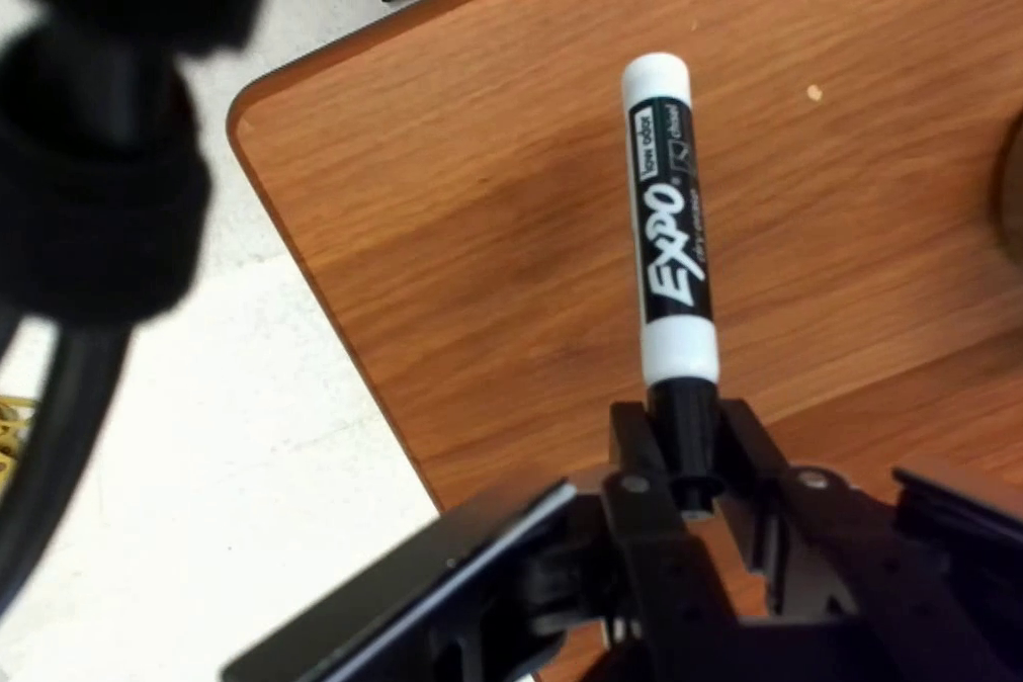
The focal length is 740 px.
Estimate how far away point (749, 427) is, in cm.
15.2
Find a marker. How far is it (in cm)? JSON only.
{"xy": [679, 335], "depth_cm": 16.0}
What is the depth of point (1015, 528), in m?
0.110
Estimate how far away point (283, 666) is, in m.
0.085
